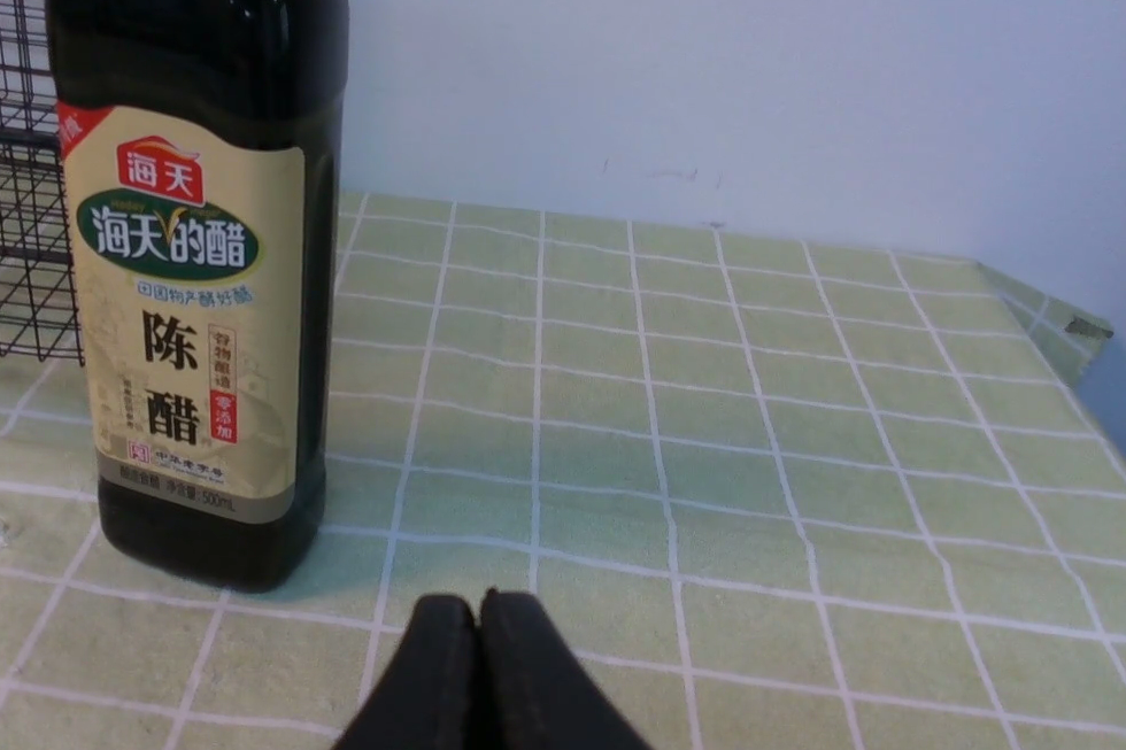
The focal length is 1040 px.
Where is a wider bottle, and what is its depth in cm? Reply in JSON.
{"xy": [194, 51], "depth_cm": 23.3}
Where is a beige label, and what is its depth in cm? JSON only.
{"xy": [184, 200], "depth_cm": 25.7}
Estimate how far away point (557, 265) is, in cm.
54.3
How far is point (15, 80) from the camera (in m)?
0.562
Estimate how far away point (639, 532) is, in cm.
38.2
